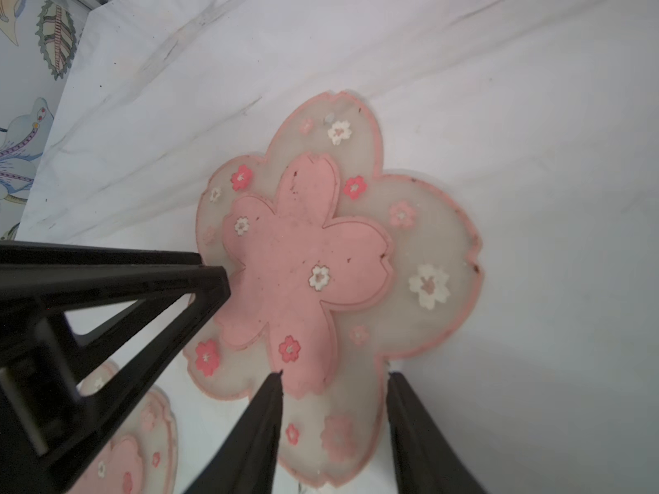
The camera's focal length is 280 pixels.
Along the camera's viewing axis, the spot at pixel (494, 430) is 3.2 inches out.
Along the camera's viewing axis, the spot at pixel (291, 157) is 5.4 inches out.
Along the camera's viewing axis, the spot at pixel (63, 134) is 13.0 inches out.
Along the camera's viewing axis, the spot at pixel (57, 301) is 3.0 inches out.
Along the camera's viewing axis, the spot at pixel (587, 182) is 3.1 inches out.
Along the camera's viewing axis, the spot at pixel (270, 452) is 3.2 inches out.
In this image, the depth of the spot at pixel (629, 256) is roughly 2.8 inches.
